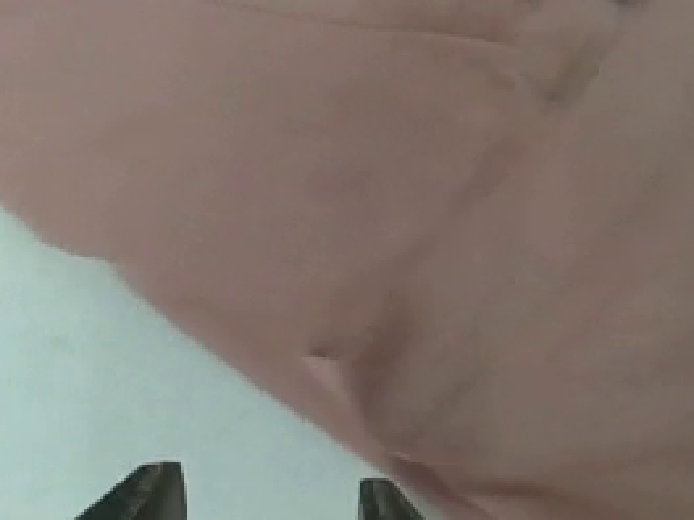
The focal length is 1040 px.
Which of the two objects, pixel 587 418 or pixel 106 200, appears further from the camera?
pixel 106 200

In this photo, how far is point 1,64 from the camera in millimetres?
295

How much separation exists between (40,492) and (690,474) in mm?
167

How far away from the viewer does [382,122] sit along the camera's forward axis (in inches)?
10.17

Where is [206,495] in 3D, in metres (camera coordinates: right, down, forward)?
(-0.036, 0.060, 0.259)

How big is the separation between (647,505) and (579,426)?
0.02 metres

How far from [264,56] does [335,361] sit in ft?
0.26

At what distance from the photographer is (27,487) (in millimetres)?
276

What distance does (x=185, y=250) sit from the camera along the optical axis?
0.27 metres

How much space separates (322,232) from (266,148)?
0.088 feet

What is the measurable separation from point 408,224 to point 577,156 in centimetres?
4.2

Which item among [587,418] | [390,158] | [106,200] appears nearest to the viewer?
[587,418]

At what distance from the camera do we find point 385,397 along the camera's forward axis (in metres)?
0.25

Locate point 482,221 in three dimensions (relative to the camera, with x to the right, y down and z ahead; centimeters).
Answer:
(3.2, -0.8, 24.8)

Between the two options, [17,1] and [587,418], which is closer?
[587,418]

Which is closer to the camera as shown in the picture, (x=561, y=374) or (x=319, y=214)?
(x=561, y=374)

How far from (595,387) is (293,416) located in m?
0.07

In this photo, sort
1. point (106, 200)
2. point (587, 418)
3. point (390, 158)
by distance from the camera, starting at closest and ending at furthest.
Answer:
point (587, 418) < point (390, 158) < point (106, 200)

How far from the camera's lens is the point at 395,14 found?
261 mm

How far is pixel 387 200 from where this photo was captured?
255mm

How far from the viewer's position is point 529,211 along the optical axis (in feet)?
0.80

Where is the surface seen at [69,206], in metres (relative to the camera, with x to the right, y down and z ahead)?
(-0.076, -0.014, 0.283)

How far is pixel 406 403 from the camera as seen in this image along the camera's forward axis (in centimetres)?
24.7
